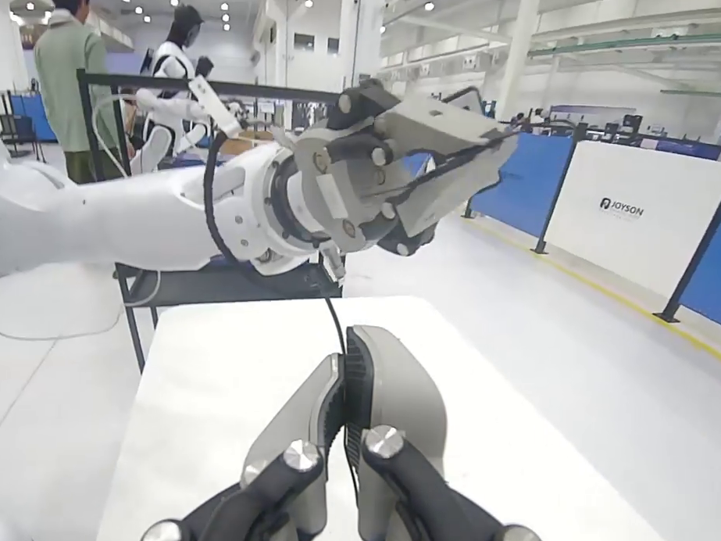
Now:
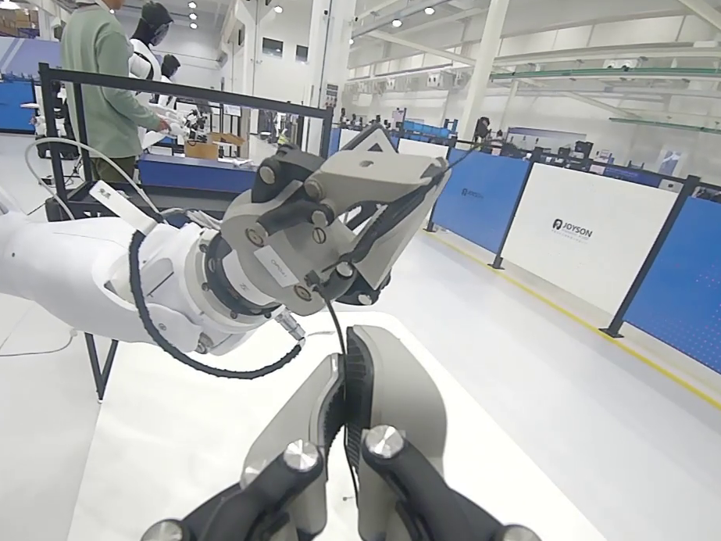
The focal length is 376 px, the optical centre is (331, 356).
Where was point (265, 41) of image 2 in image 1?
[296, 36]
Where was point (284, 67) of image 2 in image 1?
[316, 61]
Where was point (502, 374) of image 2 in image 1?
[546, 362]
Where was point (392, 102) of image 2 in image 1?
[427, 87]
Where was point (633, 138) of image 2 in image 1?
[687, 111]
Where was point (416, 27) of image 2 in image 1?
[450, 9]
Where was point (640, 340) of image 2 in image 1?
[697, 324]
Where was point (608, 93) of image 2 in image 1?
[658, 64]
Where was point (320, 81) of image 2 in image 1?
[352, 72]
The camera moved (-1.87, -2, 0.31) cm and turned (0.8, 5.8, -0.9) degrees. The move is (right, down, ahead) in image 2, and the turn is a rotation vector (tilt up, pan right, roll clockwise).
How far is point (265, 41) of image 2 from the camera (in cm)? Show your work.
In image 1: (296, 36)
Lens distortion: too large to triangulate
Depth by eye ≈ 573.4 cm
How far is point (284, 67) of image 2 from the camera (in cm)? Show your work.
In image 1: (316, 61)
Lens distortion: too large to triangulate
Depth by eye ≈ 582.4 cm
